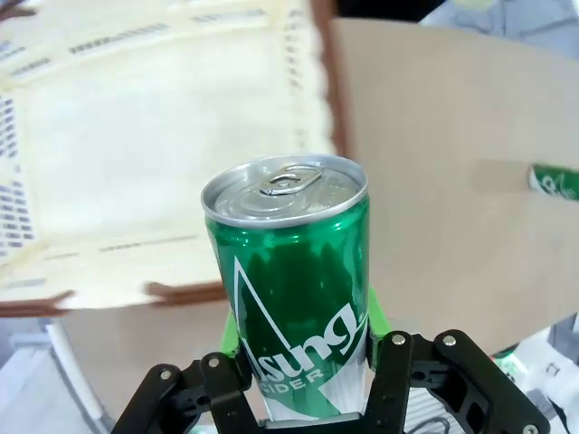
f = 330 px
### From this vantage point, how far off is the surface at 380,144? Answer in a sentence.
Along the camera's viewing axis, the surface at 380,144 is 417 mm out.

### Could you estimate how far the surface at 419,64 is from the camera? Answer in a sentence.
The scene depth at the surface at 419,64 is 399 mm.

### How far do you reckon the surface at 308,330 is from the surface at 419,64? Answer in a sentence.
Taking depth into account, the surface at 308,330 and the surface at 419,64 are 432 mm apart.

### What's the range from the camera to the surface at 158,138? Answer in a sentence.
Seen from the camera, the surface at 158,138 lies at a depth of 373 mm.

